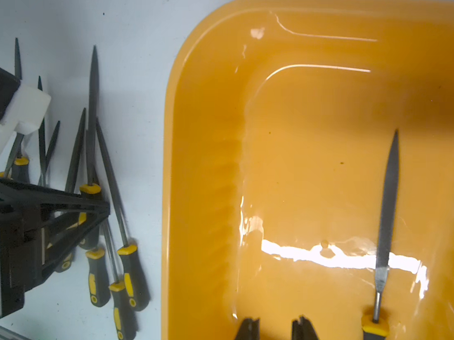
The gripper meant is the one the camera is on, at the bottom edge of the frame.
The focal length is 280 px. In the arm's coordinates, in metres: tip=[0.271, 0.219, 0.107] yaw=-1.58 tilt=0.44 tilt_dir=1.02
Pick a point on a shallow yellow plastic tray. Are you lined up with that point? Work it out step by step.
Shallow yellow plastic tray: at (299, 80)
Where the gripper would land: (327, 221)
Error right in the picture ≈ -0.023 m
Error up in the picture ≈ 0.085 m
Picture right, in the arm's axes = (cos(yaw), sin(yaw)) = (cos(-1.58), sin(-1.58)) = (-0.009, -1.000)
Picture up, in the arm's axes = (-sin(yaw), cos(yaw)) = (1.000, -0.009)
Move = error right × picture right + error up × picture up = -0.023 × (-0.009, -1.000) + 0.085 × (1.000, -0.009) = (0.085, 0.022) m
New position = tip + move = (0.271, 0.219) + (0.085, 0.022) = (0.356, 0.241) m
Length of the move = √(0.085² + 0.022²) = 0.088 m
Lined up (within 0.02 m)? 0.088 ≥ 0.02, so no
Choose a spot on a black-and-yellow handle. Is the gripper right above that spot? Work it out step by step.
Black-and-yellow handle: at (123, 308)
Where the gripper would land: (327, 221)
Error right in the picture ≈ -0.199 m
Error up in the picture ≈ -0.118 m
Picture right, in the arm's axes = (cos(yaw), sin(yaw)) = (cos(-1.58), sin(-1.58)) = (-0.009, -1.000)
Picture up, in the arm's axes = (-sin(yaw), cos(yaw)) = (1.000, -0.009)
Move = error right × picture right + error up × picture up = -0.199 × (-0.009, -1.000) + (-0.118) × (1.000, -0.009) = (-0.116, 0.200) m
New position = tip + move = (0.271, 0.219) + (-0.116, 0.200) = (0.155, 0.419) m
Length of the move = √((-0.116)² + 0.200²) = 0.231 m
Lined up (within 0.02 m)? 0.231 ≥ 0.02, so no
